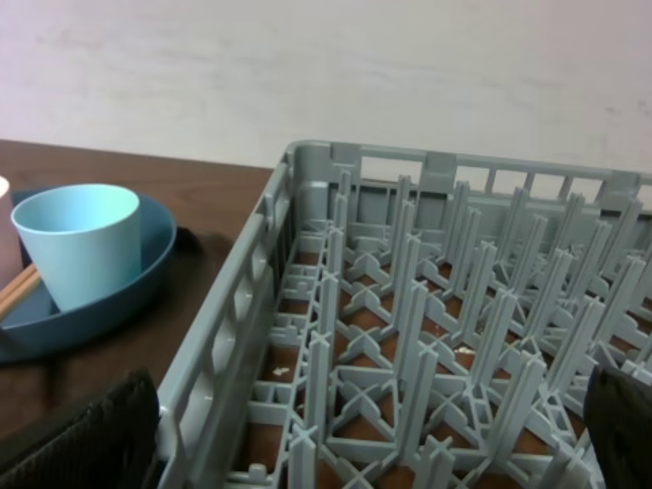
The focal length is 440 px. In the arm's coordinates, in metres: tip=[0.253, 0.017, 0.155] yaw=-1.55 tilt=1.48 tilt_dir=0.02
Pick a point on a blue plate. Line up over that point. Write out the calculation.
Blue plate: at (41, 330)
Where the gripper would land: below the picture
Offset right in the picture ≈ -0.190 m
Offset up in the picture ≈ 0.137 m
Picture right, in the arm's axes = (cos(yaw), sin(yaw)) = (cos(-1.55), sin(-1.55)) = (0.021, -1.000)
Picture up, in the arm's axes = (-sin(yaw), cos(yaw)) = (1.000, 0.021)
Move = offset right × picture right + offset up × picture up = -0.190 × (0.021, -1.000) + 0.137 × (1.000, 0.021) = (0.133, 0.193) m
New position = tip + move = (0.253, 0.017) + (0.133, 0.193) = (0.386, 0.210) m
Distance to move = √(0.133² + 0.193²) = 0.234 m
Lined up already (within 0.02 m)? 0.234 ≥ 0.02, so no
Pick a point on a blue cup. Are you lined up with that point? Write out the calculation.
Blue cup: at (76, 219)
Where the gripper would land: below the picture
Offset right in the picture ≈ -0.207 m
Offset up in the picture ≈ 0.220 m
Picture right, in the arm's axes = (cos(yaw), sin(yaw)) = (cos(-1.55), sin(-1.55)) = (0.021, -1.000)
Picture up, in the arm's axes = (-sin(yaw), cos(yaw)) = (1.000, 0.021)
Move = offset right × picture right + offset up × picture up = -0.207 × (0.021, -1.000) + 0.220 × (1.000, 0.021) = (0.216, 0.212) m
New position = tip + move = (0.253, 0.017) + (0.216, 0.212) = (0.469, 0.229) m
Distance to move = √(0.216² + 0.212²) = 0.303 m
Lined up (within 0.02 m)? 0.303 ≥ 0.02, so no
